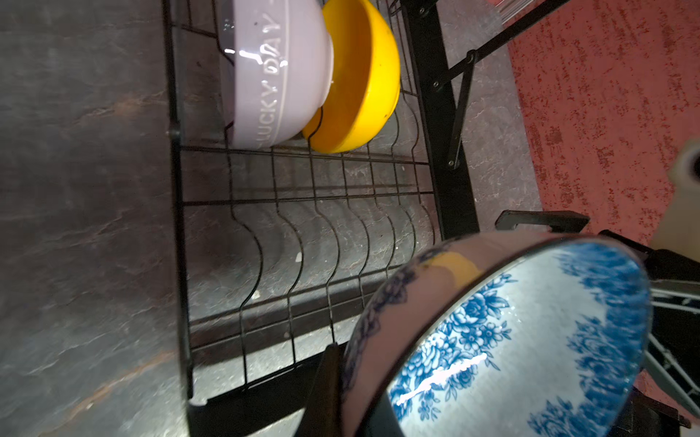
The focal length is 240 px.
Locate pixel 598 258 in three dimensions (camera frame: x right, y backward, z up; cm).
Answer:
(8.2, -8.0, -1.2)

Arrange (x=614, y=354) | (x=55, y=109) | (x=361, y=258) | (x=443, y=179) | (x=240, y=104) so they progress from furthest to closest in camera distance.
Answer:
(x=443, y=179) → (x=361, y=258) → (x=55, y=109) → (x=240, y=104) → (x=614, y=354)

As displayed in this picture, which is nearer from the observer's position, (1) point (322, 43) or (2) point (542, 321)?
(2) point (542, 321)

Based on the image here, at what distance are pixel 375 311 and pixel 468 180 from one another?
257 millimetres

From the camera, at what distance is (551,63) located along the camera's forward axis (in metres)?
0.59

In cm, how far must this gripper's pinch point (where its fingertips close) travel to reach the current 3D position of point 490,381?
8.0

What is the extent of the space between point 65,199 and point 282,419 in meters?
0.18

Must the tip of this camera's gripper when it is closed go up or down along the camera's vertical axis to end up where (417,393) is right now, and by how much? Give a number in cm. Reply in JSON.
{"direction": "down", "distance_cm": 2.9}

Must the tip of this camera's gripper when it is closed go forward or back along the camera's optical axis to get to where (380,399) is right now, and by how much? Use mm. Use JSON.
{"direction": "back", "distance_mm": 39}

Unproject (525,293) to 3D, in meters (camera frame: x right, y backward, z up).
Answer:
(0.081, -0.112, -0.033)

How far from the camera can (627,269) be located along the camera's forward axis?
0.08m

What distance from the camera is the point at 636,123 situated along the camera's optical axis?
0.49 metres

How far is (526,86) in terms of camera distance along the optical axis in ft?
2.08

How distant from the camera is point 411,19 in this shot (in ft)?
1.08

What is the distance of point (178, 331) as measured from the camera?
0.571 ft

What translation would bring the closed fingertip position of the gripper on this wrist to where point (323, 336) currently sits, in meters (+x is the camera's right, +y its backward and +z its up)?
(-0.022, -0.138, -0.054)

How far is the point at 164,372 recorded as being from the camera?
0.17 m

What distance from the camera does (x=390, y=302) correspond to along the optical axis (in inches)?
2.74

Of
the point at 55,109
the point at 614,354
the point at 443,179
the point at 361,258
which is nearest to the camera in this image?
the point at 614,354

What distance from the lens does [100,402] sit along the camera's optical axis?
14.9 cm

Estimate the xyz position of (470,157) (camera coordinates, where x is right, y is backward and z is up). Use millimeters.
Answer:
(213, -427, 97)

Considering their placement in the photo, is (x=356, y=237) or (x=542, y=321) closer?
(x=542, y=321)

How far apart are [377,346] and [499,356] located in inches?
3.82

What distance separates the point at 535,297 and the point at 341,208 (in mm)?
184

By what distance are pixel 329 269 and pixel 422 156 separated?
21.1cm

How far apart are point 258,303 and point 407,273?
168mm
